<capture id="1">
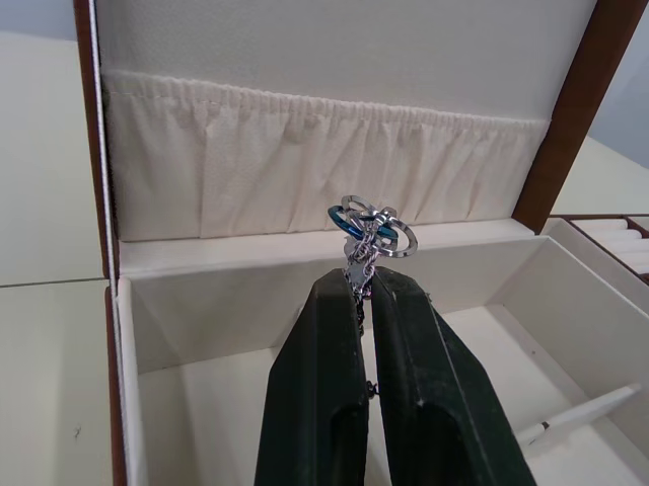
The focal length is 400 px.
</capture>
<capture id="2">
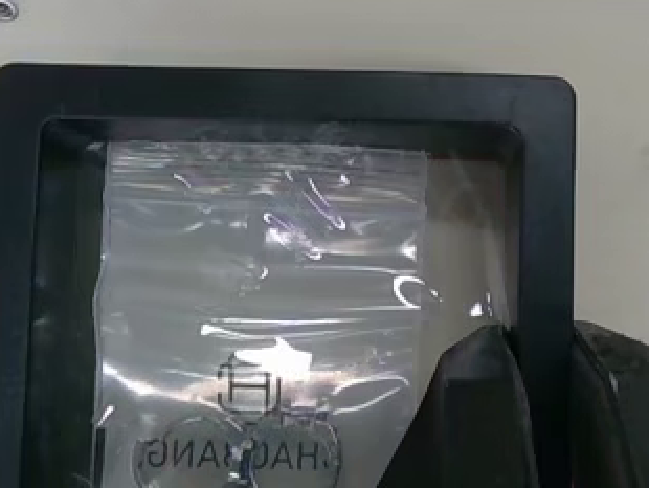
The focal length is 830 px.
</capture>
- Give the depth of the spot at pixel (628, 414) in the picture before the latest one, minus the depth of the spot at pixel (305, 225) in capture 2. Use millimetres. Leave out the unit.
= 79
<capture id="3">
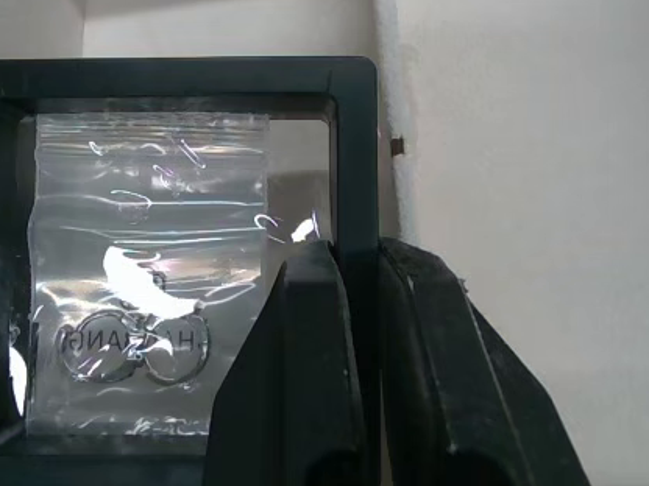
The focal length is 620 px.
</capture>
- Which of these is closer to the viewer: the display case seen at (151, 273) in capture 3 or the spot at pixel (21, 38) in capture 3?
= display case seen at (151, 273) in capture 3
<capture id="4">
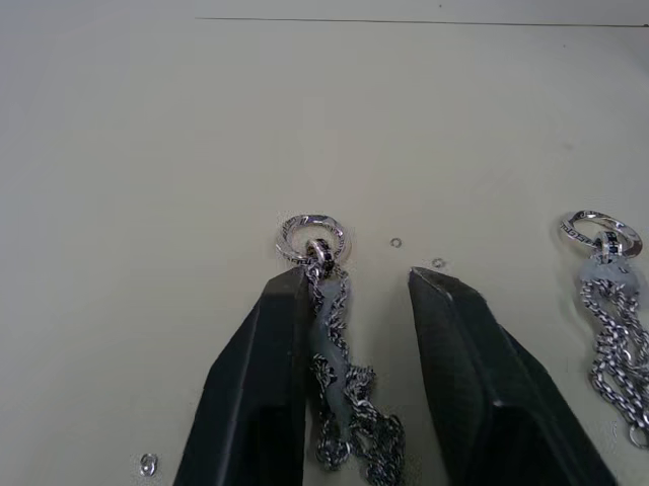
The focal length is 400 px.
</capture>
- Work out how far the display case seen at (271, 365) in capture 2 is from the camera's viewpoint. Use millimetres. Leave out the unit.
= 103
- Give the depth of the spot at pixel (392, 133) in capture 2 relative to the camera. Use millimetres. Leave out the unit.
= 97
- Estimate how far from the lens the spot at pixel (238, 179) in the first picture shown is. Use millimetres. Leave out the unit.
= 157
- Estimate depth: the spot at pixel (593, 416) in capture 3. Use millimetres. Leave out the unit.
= 119
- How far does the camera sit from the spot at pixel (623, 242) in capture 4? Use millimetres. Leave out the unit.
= 110
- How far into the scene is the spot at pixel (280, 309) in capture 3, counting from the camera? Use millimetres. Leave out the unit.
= 79
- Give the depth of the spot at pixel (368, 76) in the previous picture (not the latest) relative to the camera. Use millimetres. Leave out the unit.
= 94
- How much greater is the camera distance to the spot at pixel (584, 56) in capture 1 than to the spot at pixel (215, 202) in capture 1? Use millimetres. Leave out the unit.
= 42
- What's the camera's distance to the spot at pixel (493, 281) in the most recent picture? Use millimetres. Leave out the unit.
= 104
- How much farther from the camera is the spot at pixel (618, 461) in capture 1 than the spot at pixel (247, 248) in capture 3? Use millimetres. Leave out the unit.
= 76
